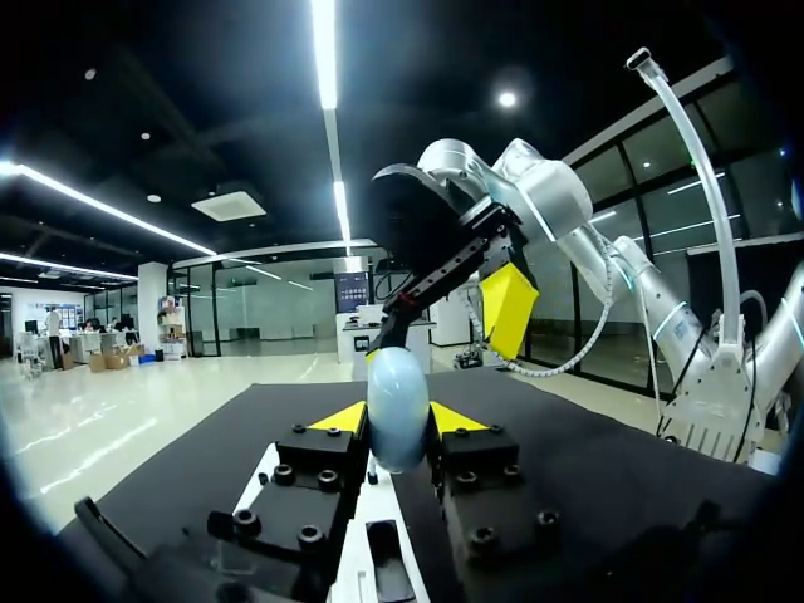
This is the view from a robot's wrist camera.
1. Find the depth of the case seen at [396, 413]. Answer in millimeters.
97 mm or so.
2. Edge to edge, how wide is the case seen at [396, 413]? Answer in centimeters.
Probably around 2.5 cm.
